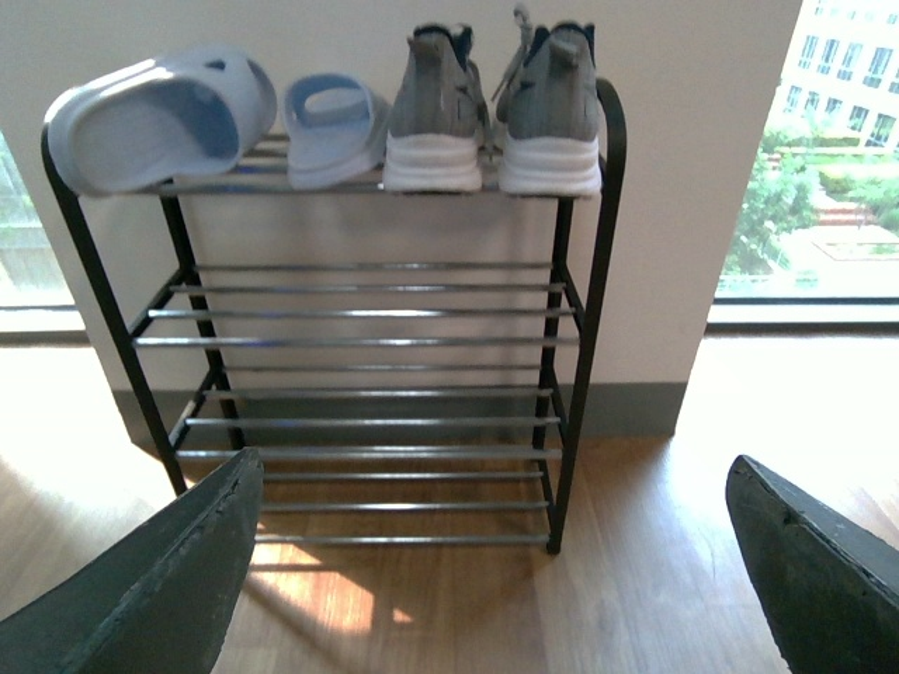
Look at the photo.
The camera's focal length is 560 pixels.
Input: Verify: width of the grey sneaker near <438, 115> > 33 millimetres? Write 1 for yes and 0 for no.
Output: 1
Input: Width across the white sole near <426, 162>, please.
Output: ~48 millimetres
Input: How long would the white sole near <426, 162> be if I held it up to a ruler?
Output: ~81 millimetres
